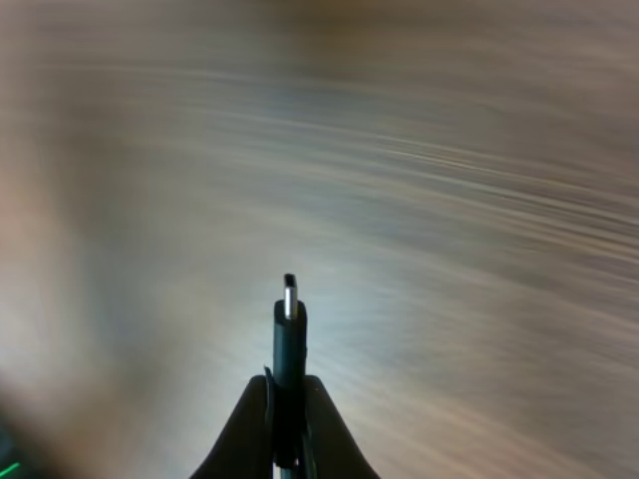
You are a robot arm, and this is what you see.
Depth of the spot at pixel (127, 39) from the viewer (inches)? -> around 7.5 in
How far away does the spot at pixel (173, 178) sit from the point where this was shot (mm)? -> around 192 mm
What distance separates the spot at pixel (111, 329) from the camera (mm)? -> around 249 mm
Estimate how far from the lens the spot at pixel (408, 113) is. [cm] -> around 13.2 cm
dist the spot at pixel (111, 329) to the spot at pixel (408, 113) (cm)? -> around 21.2 cm
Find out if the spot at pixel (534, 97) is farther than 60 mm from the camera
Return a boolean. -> true
